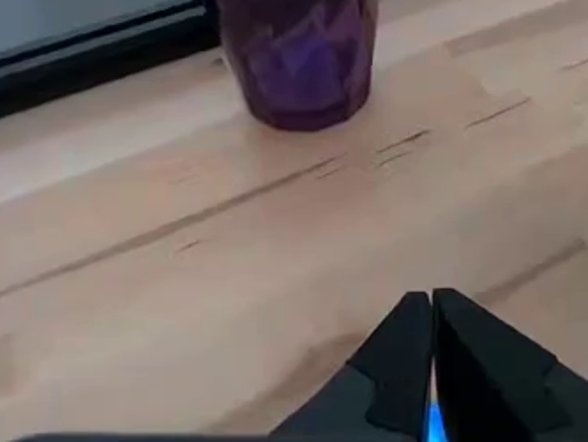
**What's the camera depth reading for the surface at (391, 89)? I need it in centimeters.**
about 27.0 centimetres

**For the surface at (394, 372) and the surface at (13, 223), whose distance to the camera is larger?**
the surface at (13, 223)

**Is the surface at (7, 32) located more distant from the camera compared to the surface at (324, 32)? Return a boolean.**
true

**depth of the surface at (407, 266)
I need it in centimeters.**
about 21.5 centimetres

